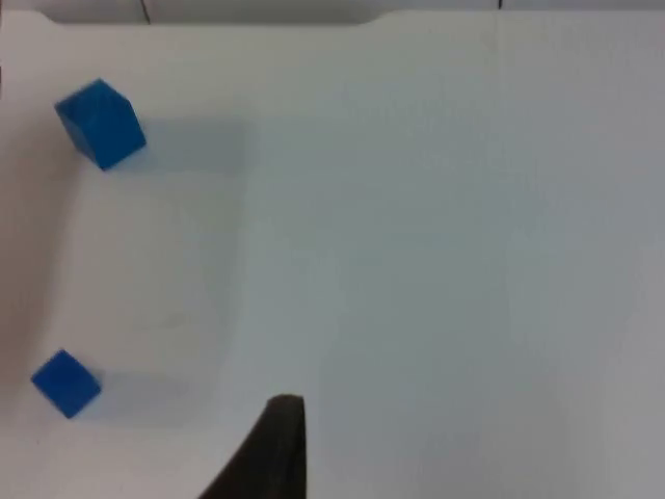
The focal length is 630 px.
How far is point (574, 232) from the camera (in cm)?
50.8
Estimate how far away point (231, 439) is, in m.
0.420
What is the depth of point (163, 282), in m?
0.499
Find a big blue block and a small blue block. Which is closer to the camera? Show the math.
Big blue block: pixel (98, 116), depth ≈ 54.9 cm
Small blue block: pixel (63, 379), depth ≈ 42.3 cm
Compare the depths: 42.3 < 54.9
Closer: small blue block
